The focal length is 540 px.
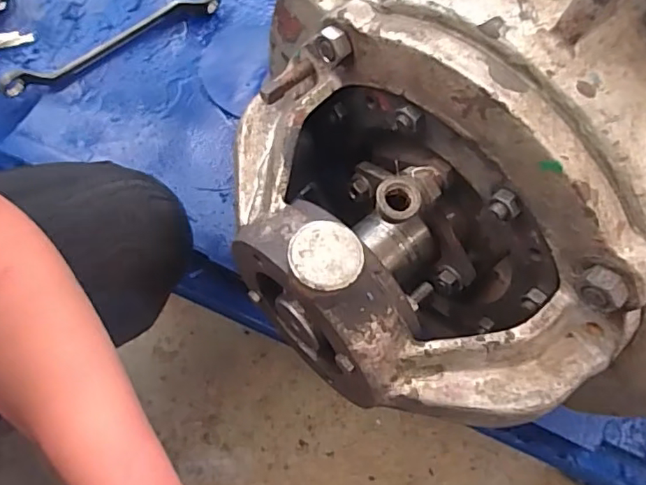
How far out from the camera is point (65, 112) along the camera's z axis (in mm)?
698

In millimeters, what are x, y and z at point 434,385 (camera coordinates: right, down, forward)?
(74, 96, 375)

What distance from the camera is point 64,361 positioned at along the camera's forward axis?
1.124 ft

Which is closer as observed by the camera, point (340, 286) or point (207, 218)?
point (340, 286)

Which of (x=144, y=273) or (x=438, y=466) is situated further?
(x=438, y=466)

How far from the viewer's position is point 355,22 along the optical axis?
0.35 m

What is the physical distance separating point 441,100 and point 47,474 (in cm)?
75.3

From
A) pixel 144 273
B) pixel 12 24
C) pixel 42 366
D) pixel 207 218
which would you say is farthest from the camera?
pixel 12 24

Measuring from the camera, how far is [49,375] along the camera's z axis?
1.106 ft

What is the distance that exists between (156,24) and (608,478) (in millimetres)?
806

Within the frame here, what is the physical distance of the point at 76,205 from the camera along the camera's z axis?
438 millimetres

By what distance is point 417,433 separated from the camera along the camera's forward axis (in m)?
0.84

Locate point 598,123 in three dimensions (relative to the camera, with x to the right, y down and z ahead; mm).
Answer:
(146, -64, 295)

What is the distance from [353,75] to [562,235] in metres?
0.17

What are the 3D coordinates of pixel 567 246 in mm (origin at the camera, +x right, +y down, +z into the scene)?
(146, 2, 333)

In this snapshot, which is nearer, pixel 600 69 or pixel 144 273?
pixel 600 69

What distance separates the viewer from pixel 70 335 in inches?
13.83

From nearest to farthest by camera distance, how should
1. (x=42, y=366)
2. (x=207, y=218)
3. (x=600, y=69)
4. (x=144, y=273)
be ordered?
(x=600, y=69)
(x=42, y=366)
(x=144, y=273)
(x=207, y=218)

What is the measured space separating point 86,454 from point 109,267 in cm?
16.9

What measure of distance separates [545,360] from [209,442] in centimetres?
56.9

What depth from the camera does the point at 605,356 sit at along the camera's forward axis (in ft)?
1.22

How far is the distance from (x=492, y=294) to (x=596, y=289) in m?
0.14

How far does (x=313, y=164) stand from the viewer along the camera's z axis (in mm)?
498
